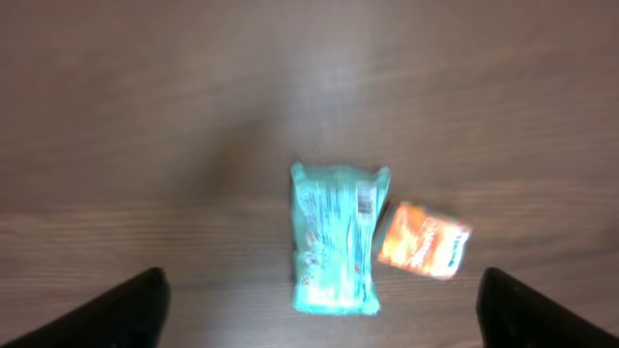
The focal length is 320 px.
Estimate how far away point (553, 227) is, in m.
0.336
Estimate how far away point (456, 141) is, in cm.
31.3
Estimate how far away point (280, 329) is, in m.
0.316
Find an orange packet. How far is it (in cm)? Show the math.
Position in the image: (427, 237)
Opposite edges: (412, 271), (431, 214)
Span in pixels = √((431 − 412)² + (271 − 214)²) = 60 px
Actual span ≈ 5.9 cm
Depth = focal length × actual span ÷ span in pixels = 320 × 5.9 ÷ 60 = 31.5 cm
